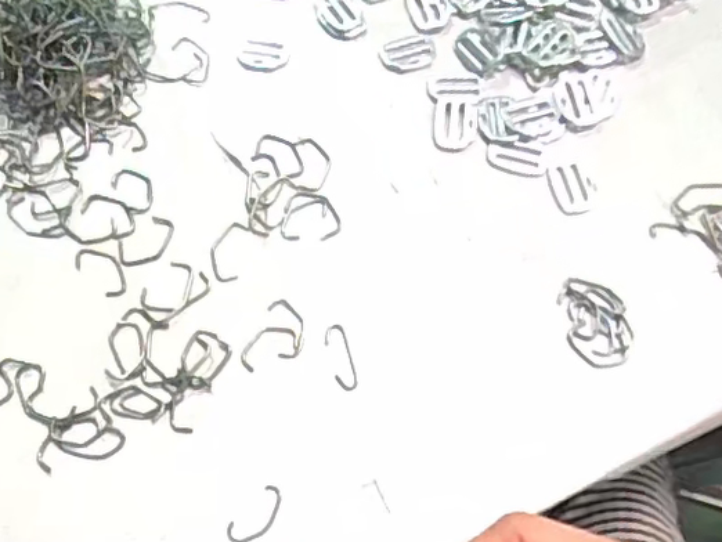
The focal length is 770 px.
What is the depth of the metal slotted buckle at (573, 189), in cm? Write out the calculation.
Edges: (570, 163), (570, 216)
Real size ≈ 3.0 cm
Size in pixels = 216 - 163 = 53 px
Distance = focal length × real size / size in pixels = 770 × 3.0 / 53 = 43.6 cm
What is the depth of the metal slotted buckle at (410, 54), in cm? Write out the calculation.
Edges: (380, 60), (434, 47)
Real size ≈ 3.4 cm
Size in pixels = √((434 - 380)² + (60 - 47)²) = 56 px
Distance = focal length × real size / size in pixels = 770 × 3.4 / 56 = 46.8 cm
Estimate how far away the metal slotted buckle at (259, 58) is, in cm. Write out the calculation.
Edges: (237, 55), (289, 60)
Real size ≈ 3.2 cm
Size in pixels = √((289 - 237)² + (60 - 55)²) = 52 px
Distance = focal length × real size / size in pixels = 770 × 3.2 / 52 = 47.4 cm
